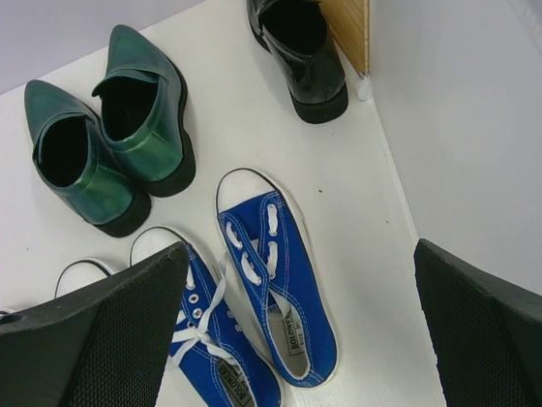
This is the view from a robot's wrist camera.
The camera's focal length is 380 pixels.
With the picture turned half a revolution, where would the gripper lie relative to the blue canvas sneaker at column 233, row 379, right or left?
Left.

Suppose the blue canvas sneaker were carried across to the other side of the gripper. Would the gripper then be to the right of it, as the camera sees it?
No.

